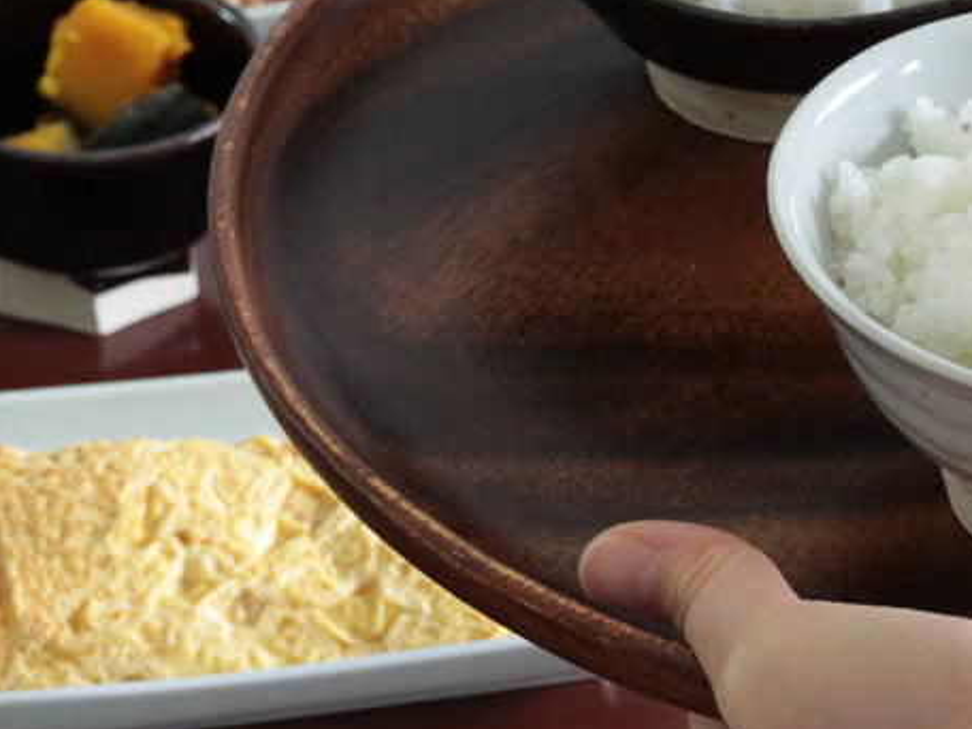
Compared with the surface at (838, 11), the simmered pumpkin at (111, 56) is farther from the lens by 15.1 cm.
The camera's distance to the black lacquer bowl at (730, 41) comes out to 61.5 cm.
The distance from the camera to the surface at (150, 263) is 74.1 cm.
